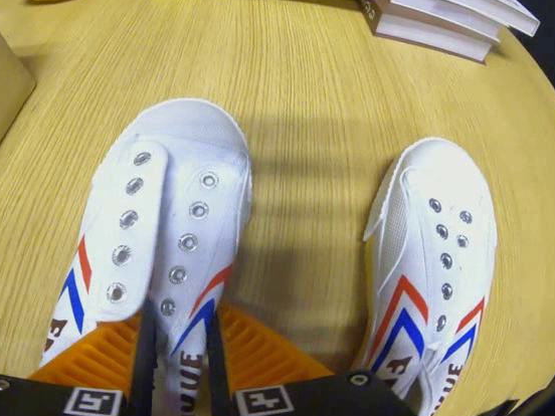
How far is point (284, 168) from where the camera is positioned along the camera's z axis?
0.211 meters

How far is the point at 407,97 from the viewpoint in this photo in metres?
0.256

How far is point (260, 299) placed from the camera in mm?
172

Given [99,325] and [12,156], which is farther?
[12,156]

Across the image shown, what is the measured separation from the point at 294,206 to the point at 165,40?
0.704 feet

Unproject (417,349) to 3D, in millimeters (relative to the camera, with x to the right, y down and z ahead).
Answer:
(66, 70, 123)

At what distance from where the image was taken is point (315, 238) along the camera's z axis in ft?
0.632

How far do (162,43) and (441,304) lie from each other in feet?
1.019

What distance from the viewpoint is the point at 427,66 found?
28.0 cm

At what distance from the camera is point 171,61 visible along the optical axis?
24.4 centimetres

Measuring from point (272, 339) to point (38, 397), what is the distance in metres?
0.084

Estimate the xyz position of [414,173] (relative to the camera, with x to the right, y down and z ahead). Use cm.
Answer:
(8.0, -2.0, 17.8)

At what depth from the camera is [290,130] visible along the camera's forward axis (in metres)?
0.225

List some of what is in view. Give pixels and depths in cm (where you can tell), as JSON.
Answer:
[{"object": "books", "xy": [433, 2]}, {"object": "wooden table", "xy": [289, 87], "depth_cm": 24.4}]

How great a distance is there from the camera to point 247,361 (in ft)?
0.335

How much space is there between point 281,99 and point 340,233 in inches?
4.77

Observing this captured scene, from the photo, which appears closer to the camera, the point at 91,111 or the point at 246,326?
the point at 246,326

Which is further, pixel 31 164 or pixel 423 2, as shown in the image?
pixel 423 2
